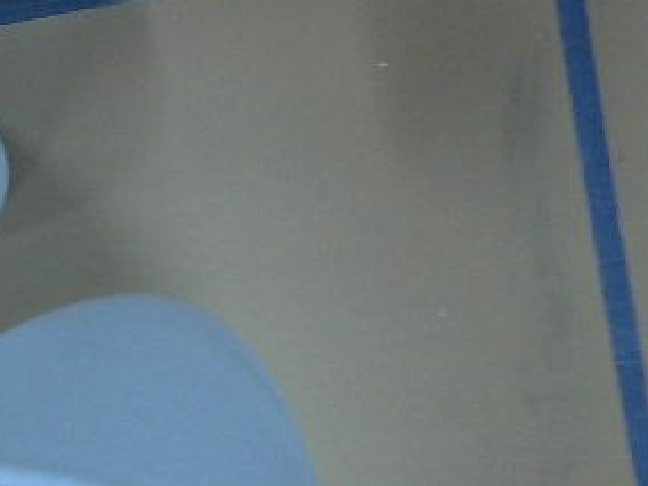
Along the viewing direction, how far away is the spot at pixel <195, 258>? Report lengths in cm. The camera is 37.8 centimetres from the spot at pixel <195, 258>.
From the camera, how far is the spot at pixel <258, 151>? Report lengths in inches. About 14.6 inches from the camera.
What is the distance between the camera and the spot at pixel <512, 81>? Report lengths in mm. That's 367 millimetres.
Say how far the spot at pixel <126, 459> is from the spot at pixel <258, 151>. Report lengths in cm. Estimated: 24.9 centimetres.
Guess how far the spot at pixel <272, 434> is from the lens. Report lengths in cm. Roughly 19.1 centimetres from the viewpoint.
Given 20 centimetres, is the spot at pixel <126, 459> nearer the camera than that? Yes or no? Yes
